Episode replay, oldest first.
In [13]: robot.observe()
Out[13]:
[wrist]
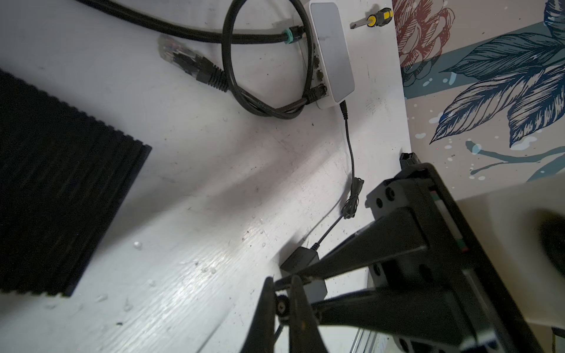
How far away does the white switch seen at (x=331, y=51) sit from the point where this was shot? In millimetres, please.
229 millimetres.
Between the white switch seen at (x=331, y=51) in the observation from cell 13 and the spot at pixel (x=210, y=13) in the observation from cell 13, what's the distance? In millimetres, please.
138 millimetres.
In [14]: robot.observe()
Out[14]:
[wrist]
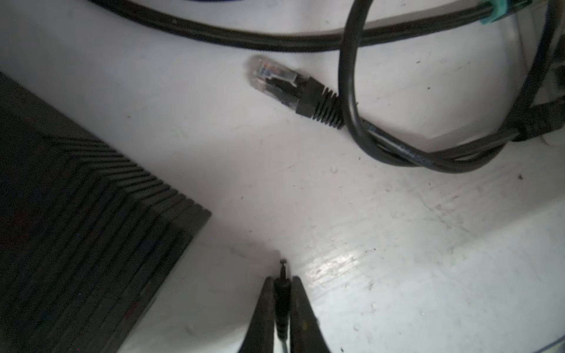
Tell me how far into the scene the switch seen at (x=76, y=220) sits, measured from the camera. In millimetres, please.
58 millimetres.
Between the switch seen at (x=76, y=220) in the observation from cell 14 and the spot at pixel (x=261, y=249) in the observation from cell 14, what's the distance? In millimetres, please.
65 millimetres.
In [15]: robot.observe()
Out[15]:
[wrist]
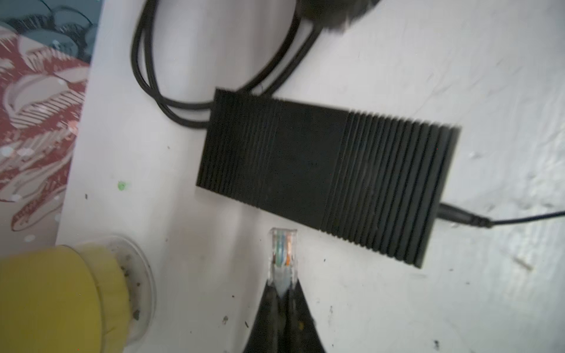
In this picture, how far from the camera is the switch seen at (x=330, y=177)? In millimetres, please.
112 millimetres.
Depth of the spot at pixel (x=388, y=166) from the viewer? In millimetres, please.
102 millimetres.
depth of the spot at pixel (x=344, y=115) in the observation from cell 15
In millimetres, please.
112 millimetres.
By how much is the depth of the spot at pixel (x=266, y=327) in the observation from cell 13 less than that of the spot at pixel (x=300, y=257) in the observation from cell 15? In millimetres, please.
77 millimetres.
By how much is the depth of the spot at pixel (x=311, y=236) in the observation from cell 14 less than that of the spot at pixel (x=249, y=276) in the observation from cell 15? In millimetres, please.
59 millimetres.
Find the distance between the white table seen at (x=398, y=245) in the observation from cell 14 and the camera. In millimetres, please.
104 millimetres.
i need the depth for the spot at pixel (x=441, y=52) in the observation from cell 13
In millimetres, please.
499 millimetres.
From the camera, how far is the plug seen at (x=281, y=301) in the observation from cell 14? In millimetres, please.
91 millimetres.
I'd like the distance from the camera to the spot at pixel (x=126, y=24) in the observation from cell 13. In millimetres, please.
113 millimetres.
